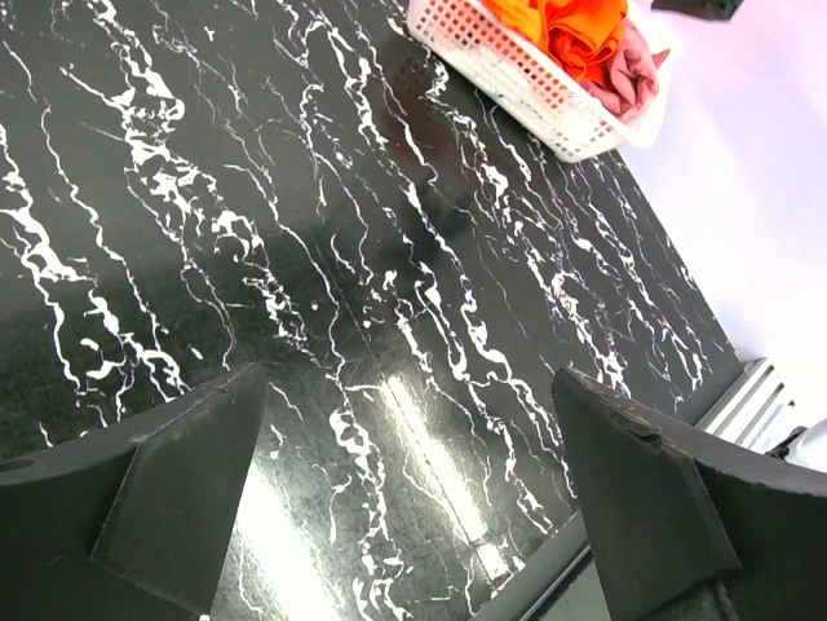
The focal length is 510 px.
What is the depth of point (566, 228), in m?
0.62
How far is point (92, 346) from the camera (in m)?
0.34
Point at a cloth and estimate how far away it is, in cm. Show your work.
Location: (629, 91)
Edge pixels: (611, 60), (656, 94)
Size in pixels = √((656 - 611)² + (94 - 60)²) = 56 px
Physical size ≈ 6.8 cm
Distance from the camera = focal length · physical size / size in pixels = 510 · 6.8 / 56 = 61.9 cm
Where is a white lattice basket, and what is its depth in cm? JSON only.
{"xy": [504, 65], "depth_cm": 56.4}
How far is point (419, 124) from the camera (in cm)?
56.1
